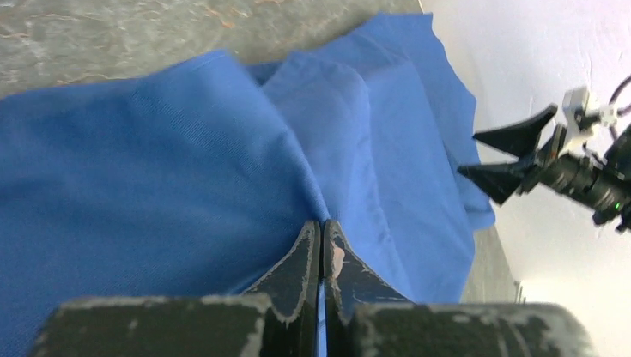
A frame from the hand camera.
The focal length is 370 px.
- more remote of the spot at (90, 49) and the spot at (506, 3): the spot at (506, 3)
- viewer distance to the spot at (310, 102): 26.8 centimeters
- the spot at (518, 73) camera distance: 73.7 centimeters
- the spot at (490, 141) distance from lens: 58.3 centimeters
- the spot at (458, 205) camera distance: 45.3 centimeters
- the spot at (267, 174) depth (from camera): 17.3 centimeters
